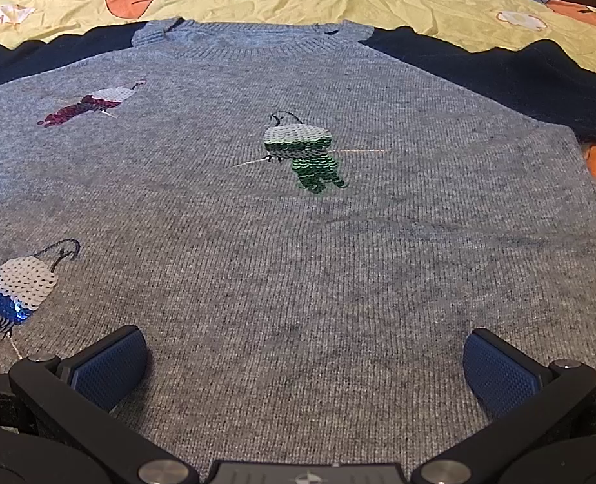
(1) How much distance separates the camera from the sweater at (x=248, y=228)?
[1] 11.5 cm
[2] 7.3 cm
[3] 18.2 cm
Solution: 3
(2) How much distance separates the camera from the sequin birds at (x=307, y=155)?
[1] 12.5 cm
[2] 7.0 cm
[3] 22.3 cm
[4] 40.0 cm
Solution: 3
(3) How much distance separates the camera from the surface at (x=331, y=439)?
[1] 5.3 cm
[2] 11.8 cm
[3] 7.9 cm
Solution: 2
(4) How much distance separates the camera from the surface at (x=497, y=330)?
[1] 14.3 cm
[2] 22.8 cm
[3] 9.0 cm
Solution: 1
